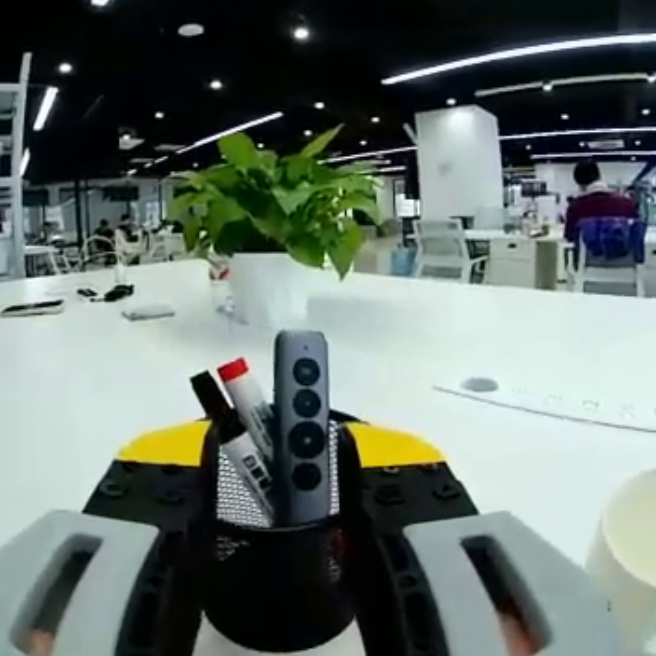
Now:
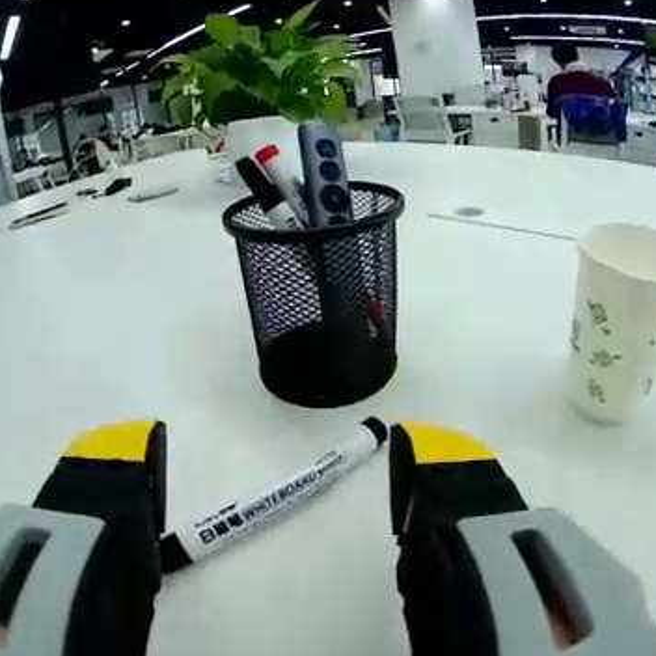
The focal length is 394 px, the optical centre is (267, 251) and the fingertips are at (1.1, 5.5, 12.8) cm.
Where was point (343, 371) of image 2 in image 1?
[287, 629]
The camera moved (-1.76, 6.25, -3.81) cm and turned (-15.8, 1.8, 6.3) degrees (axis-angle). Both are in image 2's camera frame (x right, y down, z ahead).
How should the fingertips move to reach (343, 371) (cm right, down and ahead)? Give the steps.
In image 1: (287, 629)
Lens distortion: too large to triangulate
Depth ≈ 18.4 cm
Right of the camera ≈ 3.7 cm
Down from the camera ≈ 5.9 cm
Offset = (right, down, depth) - fingertips = (3.7, 5.9, 18.4) - (1.1, 5.5, 12.8) = (2.6, 0.4, 5.6) cm
If I closed now, would that point be between the fingertips? no
